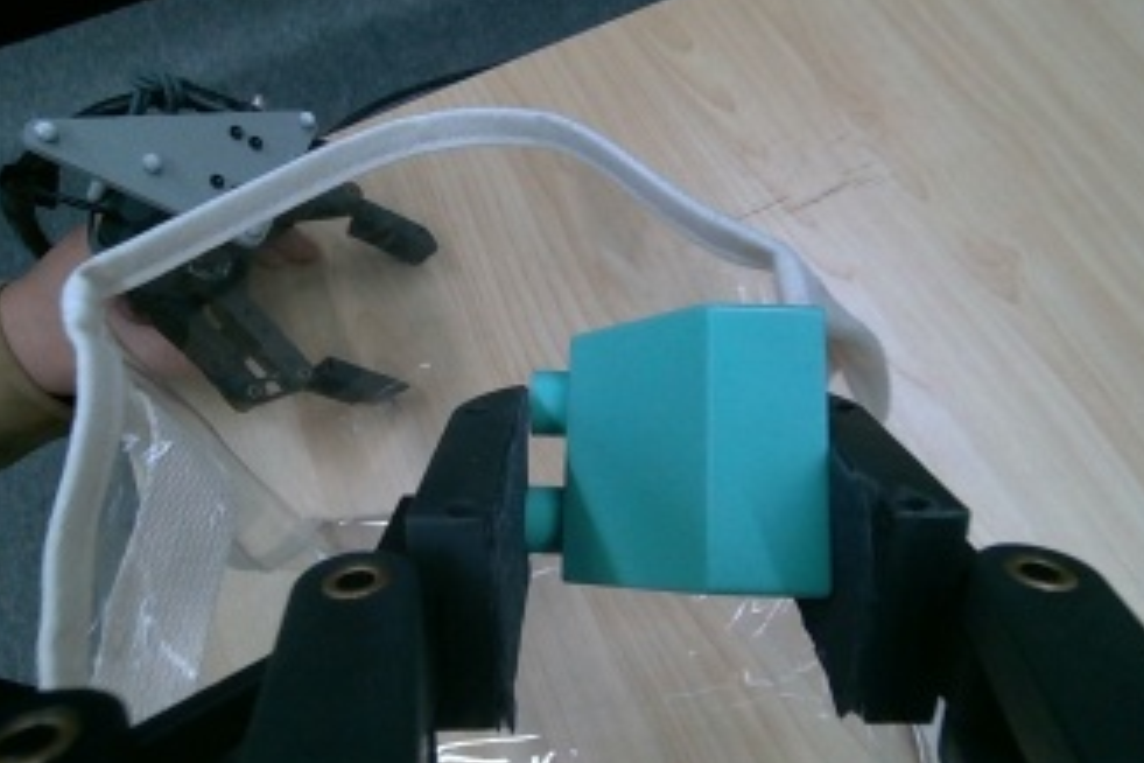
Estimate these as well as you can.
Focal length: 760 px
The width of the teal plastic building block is 3.2 cm.
